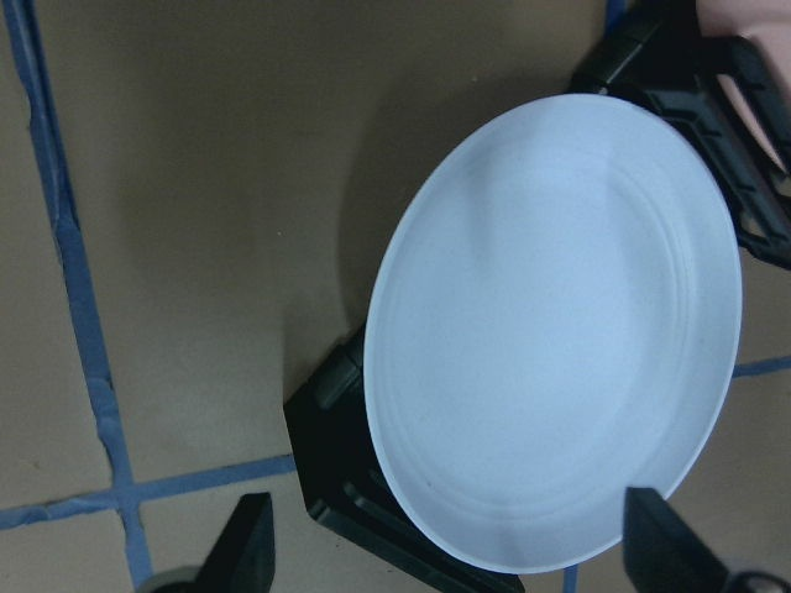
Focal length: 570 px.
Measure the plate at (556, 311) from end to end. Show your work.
Physical span ≈ 20.1 cm
Edges: (474, 565), (628, 104)
Span in the image = √((628 - 474)² + (565 - 104)²) = 486 px
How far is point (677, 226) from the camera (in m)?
0.276
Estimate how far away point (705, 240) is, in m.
0.275
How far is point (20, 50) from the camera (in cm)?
20.4
